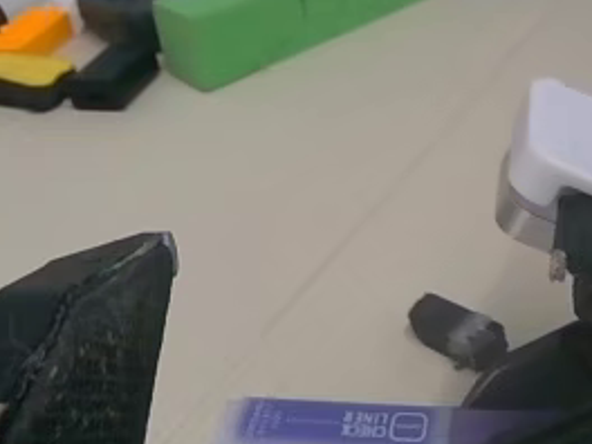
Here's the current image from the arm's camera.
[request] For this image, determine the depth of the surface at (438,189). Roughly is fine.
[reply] Approx. 0.44 meters
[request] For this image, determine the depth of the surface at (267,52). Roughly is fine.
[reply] Approx. 0.59 meters
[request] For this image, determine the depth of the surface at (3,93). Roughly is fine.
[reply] Approx. 0.59 meters
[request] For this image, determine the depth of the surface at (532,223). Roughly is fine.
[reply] Approx. 0.21 meters
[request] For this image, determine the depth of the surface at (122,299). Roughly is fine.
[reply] Approx. 0.09 meters
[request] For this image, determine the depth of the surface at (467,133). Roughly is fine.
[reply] Approx. 0.48 meters
